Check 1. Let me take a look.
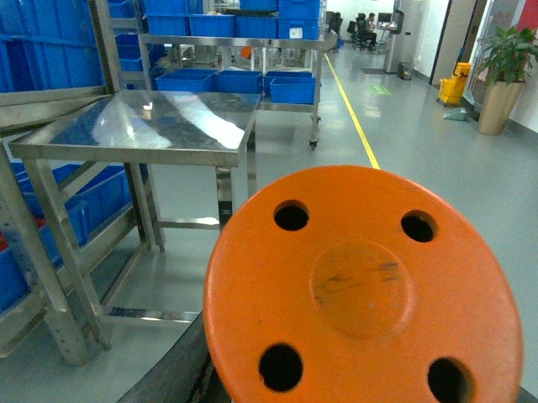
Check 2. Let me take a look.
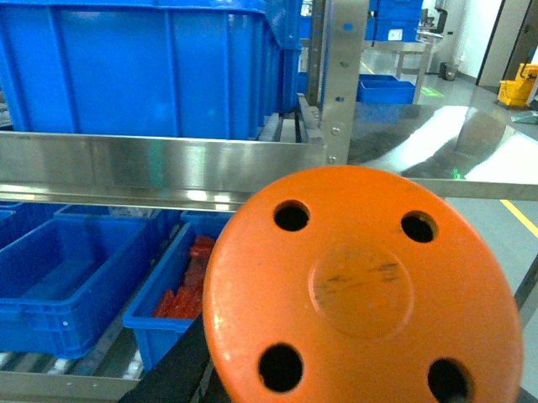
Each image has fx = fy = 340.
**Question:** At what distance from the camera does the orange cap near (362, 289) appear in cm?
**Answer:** Roughly 7.0 cm.

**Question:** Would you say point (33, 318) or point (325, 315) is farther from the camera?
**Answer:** Point (33, 318).

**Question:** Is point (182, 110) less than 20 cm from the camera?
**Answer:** No.

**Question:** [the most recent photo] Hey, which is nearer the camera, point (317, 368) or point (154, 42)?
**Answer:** Point (317, 368).

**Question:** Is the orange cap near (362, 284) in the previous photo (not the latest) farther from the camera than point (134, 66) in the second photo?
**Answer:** No.

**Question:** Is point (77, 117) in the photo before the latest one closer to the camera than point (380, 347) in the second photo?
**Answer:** No.

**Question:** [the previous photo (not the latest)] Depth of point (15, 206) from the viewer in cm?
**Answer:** Roughly 81.3 cm.

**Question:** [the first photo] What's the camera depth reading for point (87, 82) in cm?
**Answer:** Roughly 120.9 cm.

